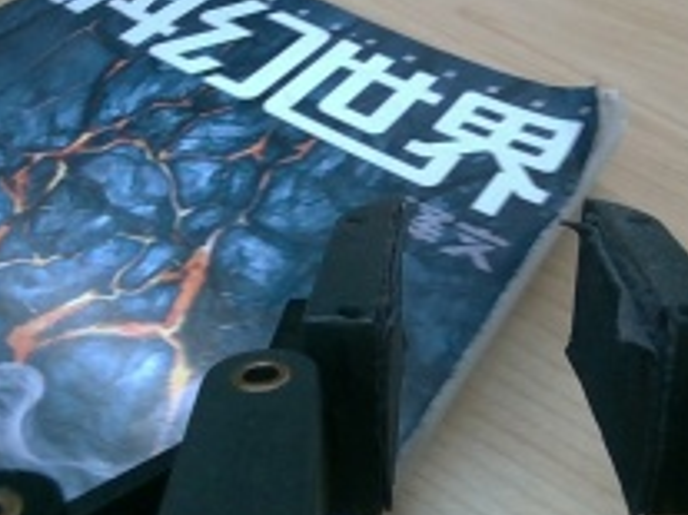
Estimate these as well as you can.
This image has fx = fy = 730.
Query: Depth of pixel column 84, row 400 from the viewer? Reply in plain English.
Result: 14.9 cm or so.
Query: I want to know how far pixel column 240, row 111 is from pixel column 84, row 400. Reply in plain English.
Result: It's about 8.8 cm.
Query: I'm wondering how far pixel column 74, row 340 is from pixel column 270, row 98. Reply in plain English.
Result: Close to 8.5 cm.
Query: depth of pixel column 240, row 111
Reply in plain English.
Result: It's about 20.1 cm away.
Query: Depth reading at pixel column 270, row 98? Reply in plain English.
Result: Depth: 20.5 cm.
